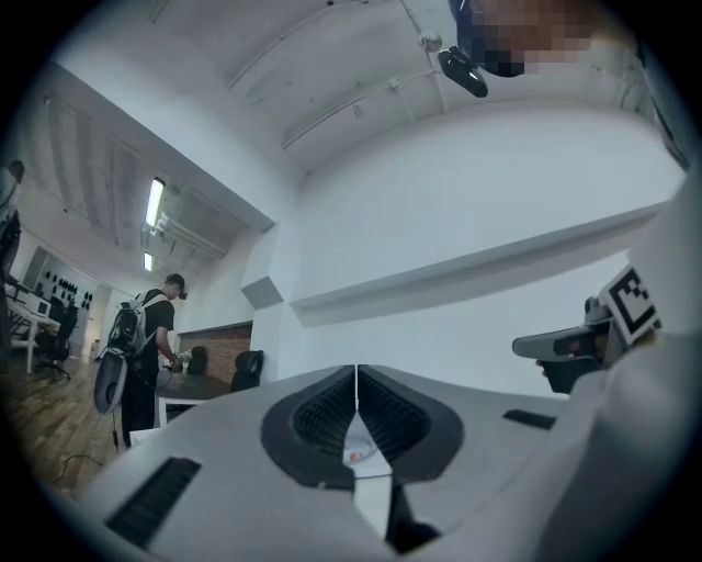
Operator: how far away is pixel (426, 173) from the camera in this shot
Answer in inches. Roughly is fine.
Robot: 35
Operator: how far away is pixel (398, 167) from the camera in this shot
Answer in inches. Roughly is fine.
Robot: 41
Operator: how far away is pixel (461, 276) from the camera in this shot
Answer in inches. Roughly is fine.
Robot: 29
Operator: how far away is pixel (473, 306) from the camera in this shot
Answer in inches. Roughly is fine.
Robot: 26
